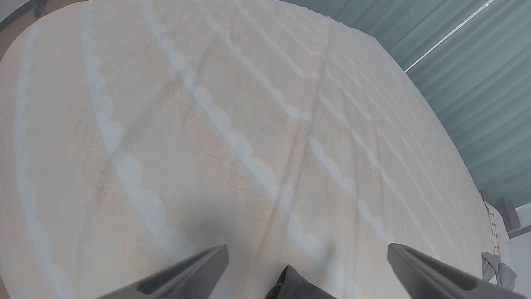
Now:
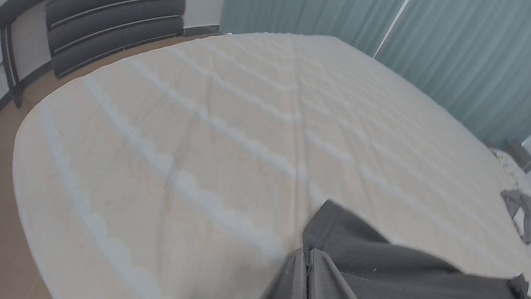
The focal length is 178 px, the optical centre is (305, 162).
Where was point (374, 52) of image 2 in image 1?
[407, 67]
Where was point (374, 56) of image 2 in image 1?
[406, 71]
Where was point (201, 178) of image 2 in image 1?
[150, 171]
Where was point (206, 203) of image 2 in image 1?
[146, 210]
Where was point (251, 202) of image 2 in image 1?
[203, 225]
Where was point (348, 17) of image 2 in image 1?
[394, 23]
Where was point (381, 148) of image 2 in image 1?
[389, 183]
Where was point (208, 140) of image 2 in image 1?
[179, 118]
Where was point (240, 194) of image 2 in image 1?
[192, 210]
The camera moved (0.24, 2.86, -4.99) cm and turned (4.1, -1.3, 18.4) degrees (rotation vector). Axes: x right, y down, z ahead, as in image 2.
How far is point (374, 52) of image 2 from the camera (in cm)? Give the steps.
Match in image 1: (407, 67)
Lens distortion: too large to triangulate
Depth ≈ 126.6 cm
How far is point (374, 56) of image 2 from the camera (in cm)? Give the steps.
Match in image 1: (406, 71)
Lens distortion: too large to triangulate
Depth ≈ 128.7 cm
